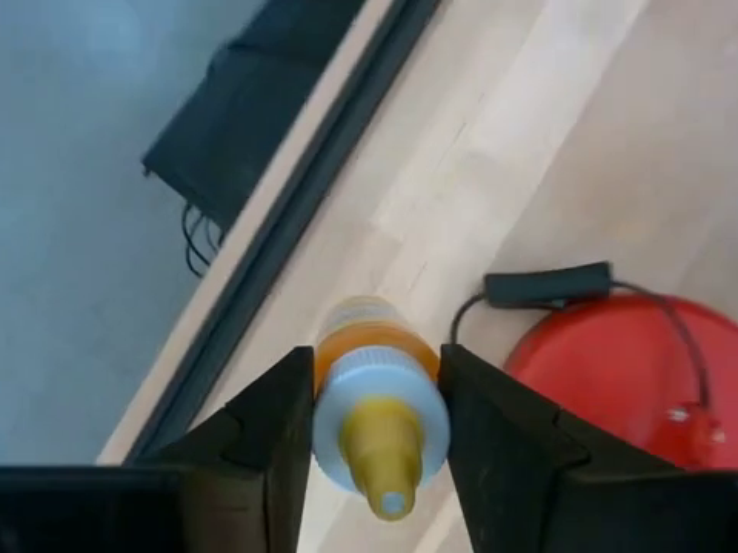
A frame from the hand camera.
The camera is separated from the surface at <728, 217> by twenty-eight centimetres.
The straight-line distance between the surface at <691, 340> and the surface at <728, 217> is eight centimetres.
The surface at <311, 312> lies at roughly twenty-nine centimetres from the camera.
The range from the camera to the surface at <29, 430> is one hundred twelve centimetres.
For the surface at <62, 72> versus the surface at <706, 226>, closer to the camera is the surface at <706, 226>.
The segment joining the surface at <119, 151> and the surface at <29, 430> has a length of seventy centimetres.
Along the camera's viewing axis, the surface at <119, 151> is one hundred thirteen centimetres out.
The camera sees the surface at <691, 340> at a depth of twenty-five centimetres.
